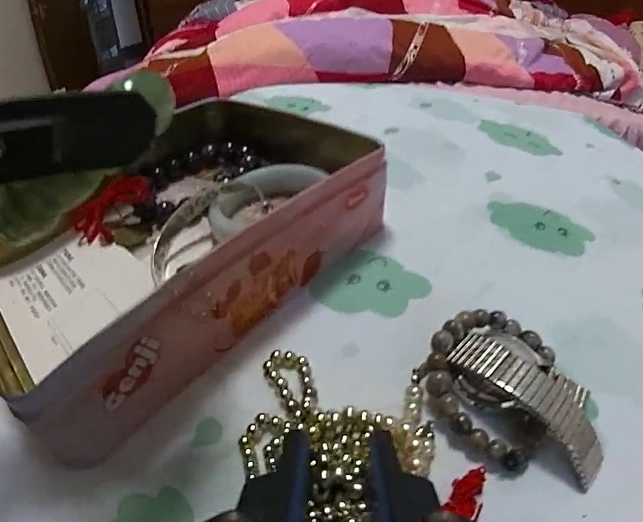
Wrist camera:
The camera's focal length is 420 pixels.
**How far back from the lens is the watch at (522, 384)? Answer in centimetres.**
12.5 cm.

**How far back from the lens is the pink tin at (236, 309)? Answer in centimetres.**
15.8 cm.

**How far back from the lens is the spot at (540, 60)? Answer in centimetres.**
93.6 cm.

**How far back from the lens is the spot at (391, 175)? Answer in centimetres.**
26.3 cm.

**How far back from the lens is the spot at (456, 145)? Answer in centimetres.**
29.1 cm.

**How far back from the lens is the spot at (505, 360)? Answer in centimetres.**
13.3 cm.

